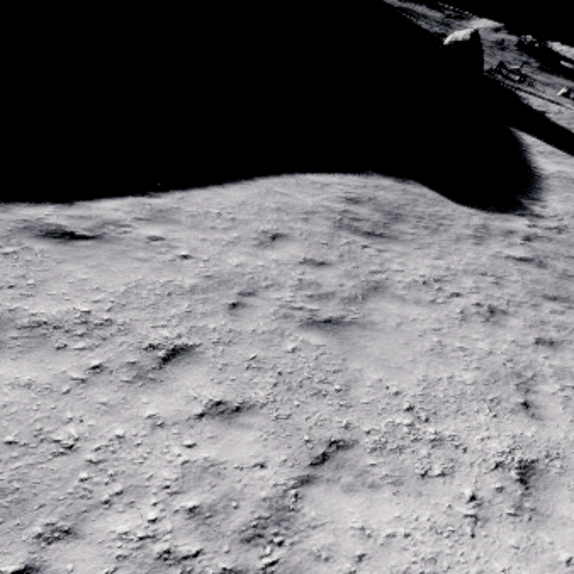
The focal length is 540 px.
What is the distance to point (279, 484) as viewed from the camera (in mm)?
5315

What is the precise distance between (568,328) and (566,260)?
466 centimetres

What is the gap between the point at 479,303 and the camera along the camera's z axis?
382 inches

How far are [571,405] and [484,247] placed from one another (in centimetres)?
594

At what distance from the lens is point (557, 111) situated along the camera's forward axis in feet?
126

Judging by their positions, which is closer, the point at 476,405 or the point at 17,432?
the point at 17,432

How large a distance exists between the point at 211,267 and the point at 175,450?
3.63 meters

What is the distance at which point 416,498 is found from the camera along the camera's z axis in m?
5.43

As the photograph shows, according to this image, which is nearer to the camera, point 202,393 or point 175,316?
point 202,393

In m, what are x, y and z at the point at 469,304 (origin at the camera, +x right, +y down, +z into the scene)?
(3.27, 0.30, 9.54)

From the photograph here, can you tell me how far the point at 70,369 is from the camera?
20.0 feet

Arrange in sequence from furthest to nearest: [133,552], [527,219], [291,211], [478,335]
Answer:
[527,219], [291,211], [478,335], [133,552]

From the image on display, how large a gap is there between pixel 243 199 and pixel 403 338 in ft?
16.8

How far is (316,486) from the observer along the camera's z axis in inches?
211

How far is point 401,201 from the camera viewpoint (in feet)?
47.1

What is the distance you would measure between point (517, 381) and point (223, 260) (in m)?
4.77

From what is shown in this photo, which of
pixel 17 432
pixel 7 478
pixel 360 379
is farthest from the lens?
pixel 360 379

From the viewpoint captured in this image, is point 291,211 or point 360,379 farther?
point 291,211

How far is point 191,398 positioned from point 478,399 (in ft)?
11.9

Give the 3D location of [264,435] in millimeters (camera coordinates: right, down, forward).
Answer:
(-207, 1487, 5820)

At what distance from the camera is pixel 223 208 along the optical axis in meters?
10.8

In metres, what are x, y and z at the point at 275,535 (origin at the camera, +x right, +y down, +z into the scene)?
(-0.07, 2.04, 4.83)

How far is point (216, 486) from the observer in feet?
17.0
